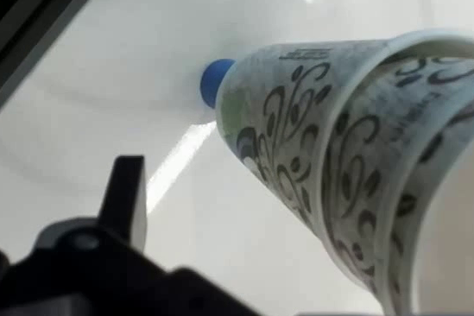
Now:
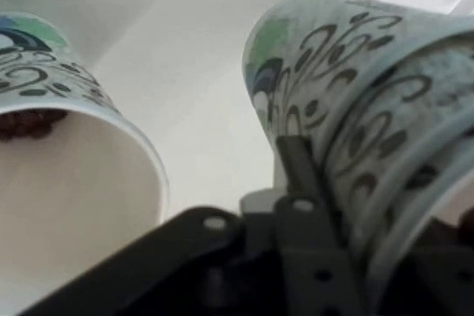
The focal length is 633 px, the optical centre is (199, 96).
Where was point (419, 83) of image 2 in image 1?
moved
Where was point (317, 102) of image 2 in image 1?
moved
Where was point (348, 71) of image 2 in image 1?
moved
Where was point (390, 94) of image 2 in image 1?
moved
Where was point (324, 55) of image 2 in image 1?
moved
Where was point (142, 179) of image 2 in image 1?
out of view
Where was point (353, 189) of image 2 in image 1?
on the gripper
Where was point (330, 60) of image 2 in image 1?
moved
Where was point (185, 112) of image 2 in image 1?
out of view
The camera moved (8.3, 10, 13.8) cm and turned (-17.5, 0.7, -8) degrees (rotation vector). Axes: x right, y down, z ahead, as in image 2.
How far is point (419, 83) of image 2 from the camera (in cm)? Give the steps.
In image 1: it moved, so can't triangulate
Estimated depth ≈ 13.2 cm
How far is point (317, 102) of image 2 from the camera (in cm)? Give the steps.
In image 1: it moved, so can't triangulate
Estimated depth ≈ 15.8 cm
